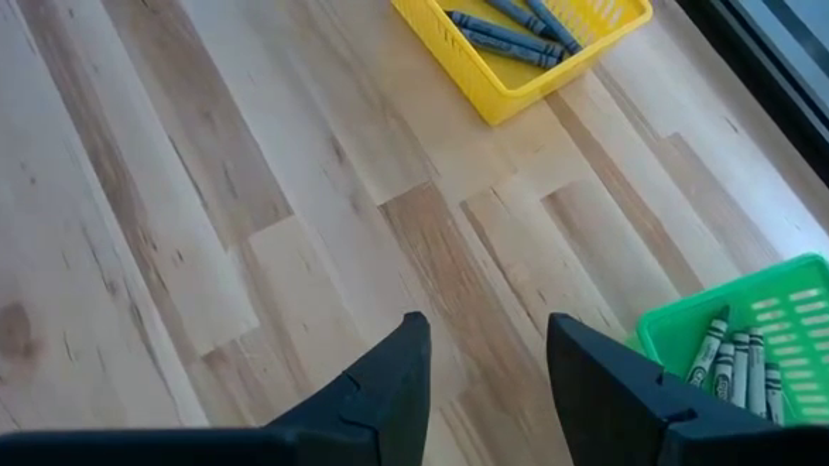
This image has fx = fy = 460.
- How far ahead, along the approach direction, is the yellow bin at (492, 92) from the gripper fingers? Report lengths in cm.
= 17.7
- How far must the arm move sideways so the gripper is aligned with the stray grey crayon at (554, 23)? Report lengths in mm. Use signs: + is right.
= +59
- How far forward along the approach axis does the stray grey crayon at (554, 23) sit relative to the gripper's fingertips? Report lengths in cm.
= 25.4
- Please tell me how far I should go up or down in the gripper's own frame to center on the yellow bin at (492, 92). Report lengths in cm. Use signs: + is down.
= -5.1
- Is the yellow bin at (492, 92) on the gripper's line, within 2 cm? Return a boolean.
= False
